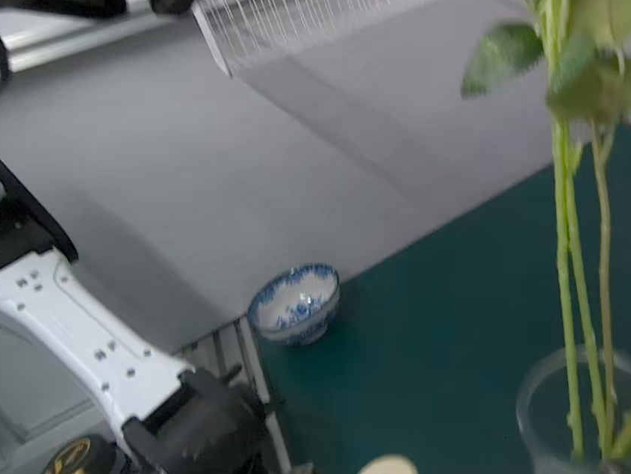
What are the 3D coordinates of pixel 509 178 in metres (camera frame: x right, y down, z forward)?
(0.341, -0.096, 0.827)

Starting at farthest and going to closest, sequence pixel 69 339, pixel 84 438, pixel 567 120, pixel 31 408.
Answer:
pixel 31 408, pixel 84 438, pixel 69 339, pixel 567 120

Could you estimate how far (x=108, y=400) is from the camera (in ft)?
1.397

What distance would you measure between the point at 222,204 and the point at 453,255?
0.320m

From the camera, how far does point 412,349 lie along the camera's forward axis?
0.579 m

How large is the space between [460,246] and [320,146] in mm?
240

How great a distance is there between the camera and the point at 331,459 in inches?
20.08

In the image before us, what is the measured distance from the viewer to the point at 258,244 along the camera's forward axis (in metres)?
0.753

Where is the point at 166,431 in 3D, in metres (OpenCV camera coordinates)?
(-0.096, 0.126, 0.405)

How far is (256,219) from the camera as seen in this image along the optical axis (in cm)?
74.1

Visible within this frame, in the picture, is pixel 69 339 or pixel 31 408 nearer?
pixel 69 339

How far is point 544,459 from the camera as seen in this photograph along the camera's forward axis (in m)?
0.201

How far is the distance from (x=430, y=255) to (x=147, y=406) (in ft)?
1.397

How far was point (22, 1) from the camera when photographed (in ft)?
0.759

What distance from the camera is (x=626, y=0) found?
0.583 ft

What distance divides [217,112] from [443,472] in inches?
18.82

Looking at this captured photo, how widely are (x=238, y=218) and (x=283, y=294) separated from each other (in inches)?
4.48

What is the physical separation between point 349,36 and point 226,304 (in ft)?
1.277

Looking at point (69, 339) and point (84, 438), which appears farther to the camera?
point (84, 438)

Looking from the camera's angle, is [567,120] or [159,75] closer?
[567,120]

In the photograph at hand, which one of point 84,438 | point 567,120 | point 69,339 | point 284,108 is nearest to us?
point 567,120

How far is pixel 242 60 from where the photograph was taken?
25.94 inches

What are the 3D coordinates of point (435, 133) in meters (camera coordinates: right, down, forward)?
(0.191, -0.153, 0.763)
